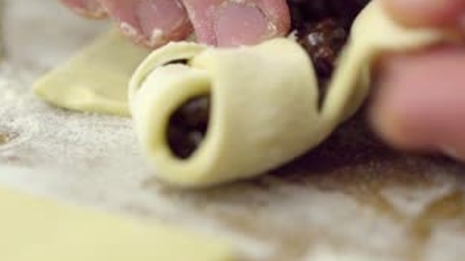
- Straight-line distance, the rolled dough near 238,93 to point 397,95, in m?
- Looks like 0.034 m.
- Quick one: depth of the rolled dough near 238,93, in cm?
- 27.8 cm from the camera.
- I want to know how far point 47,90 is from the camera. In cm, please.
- Looks like 33.9 cm.
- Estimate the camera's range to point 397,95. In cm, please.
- That's 25.9 cm.
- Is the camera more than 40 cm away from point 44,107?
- No
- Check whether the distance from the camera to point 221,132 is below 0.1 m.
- No
